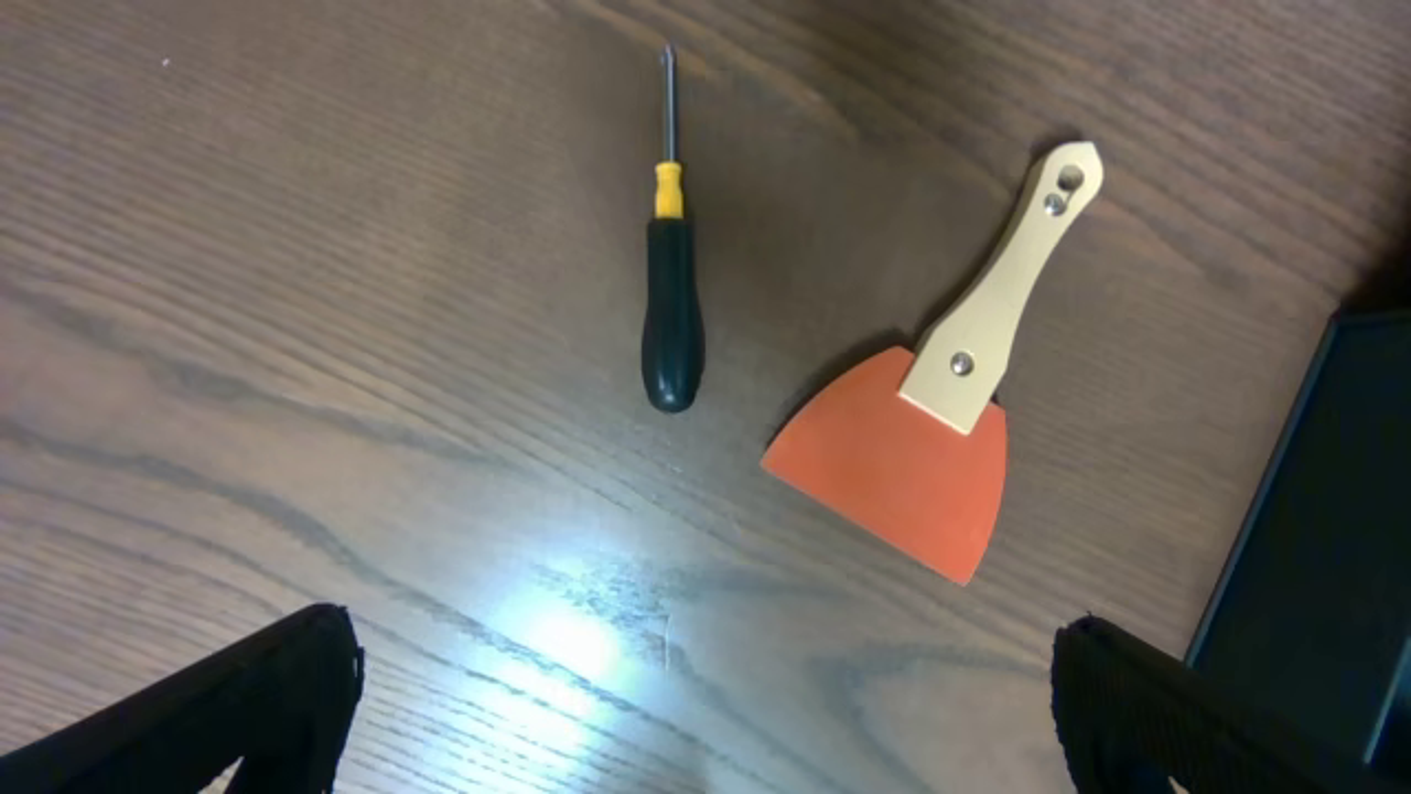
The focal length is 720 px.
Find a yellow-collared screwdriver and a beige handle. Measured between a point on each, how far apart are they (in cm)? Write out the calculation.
Yellow-collared screwdriver: pixel (673, 329), depth ≈ 27.9 cm
Beige handle: pixel (962, 356), depth ≈ 28.7 cm
Gap in the image plane ≈ 11.6 cm
Depth gap = 28.7 − 27.9 = 0.8 cm
Total distance = √(gap in the image plane² + depth gap²) = √(11.6² + 0.8²) = 11.6 cm
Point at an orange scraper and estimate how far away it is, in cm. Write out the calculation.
Pixel: (889, 448)
Edges: (861, 526), (1085, 144)
Size in the image = √((1085 − 861)² + (526 − 144)²) = 443 px
True size ≈ 17.9 cm
Distance from the camera = focal length × true size ÷ size in the image = 720 × 17.9 ÷ 443 = 29.1 cm
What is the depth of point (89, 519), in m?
0.290
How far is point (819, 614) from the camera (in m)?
0.300
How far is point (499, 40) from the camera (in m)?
0.295
